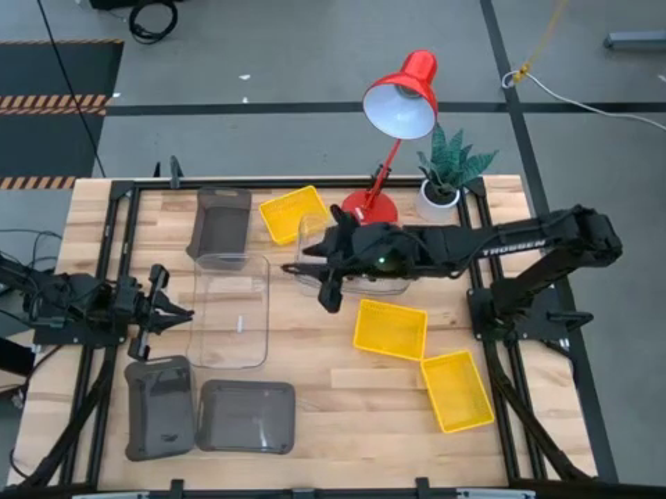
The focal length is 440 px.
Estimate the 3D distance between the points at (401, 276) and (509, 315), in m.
0.349
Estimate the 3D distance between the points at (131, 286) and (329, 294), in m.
0.354
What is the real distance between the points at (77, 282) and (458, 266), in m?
0.640
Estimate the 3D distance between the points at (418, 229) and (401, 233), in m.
0.080
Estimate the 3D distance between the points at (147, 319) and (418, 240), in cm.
50.2
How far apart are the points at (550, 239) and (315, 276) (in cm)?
37.4
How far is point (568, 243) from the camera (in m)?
0.645
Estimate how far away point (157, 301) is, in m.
0.824
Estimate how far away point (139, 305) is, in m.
0.821
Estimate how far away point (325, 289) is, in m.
0.724
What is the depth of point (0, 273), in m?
0.851
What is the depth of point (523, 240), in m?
0.653
